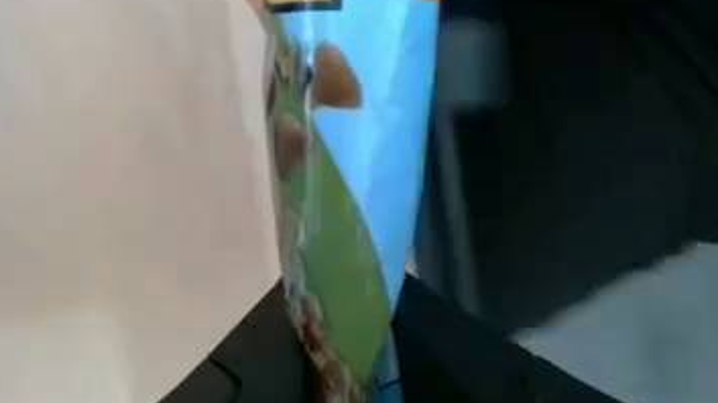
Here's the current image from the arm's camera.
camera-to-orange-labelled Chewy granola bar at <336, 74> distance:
78 millimetres
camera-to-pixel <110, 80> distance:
178 millimetres
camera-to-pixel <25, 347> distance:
173 millimetres
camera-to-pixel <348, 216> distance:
81 millimetres
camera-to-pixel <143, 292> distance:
184 millimetres
